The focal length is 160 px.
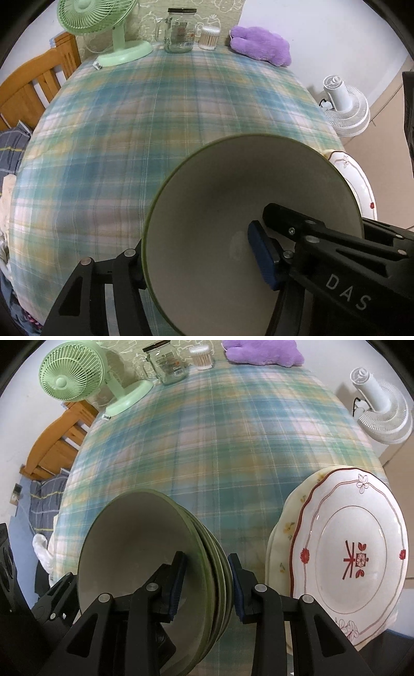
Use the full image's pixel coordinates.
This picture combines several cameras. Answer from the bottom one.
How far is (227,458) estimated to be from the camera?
0.198m

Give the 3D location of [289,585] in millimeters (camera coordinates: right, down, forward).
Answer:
(65, 53, 104)

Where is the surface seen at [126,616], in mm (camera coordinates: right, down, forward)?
(-41, 52, 63)

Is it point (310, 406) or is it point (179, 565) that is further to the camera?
point (310, 406)

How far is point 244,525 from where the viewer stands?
169 millimetres

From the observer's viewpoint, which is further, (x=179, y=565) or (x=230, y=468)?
(x=230, y=468)

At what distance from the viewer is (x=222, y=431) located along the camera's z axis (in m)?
0.213

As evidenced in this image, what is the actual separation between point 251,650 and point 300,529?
0.144 metres

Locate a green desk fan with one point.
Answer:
(70, 375)

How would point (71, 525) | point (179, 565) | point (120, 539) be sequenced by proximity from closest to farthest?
point (179, 565) < point (120, 539) < point (71, 525)

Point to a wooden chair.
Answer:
(59,443)

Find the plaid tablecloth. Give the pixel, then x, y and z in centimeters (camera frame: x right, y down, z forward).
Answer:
(219,443), at (2.0, -10.5, 20.8)

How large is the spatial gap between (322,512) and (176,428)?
24.6cm

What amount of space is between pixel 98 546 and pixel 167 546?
63mm

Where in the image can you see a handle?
[147,368]

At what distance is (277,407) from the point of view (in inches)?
8.08

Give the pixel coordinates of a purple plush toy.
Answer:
(261, 352)

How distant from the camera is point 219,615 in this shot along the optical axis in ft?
0.232

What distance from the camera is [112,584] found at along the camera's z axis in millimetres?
119

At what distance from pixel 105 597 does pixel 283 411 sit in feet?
1.035

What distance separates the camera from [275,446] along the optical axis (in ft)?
0.611

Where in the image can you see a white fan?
(380,410)

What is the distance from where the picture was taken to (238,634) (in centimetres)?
13.7
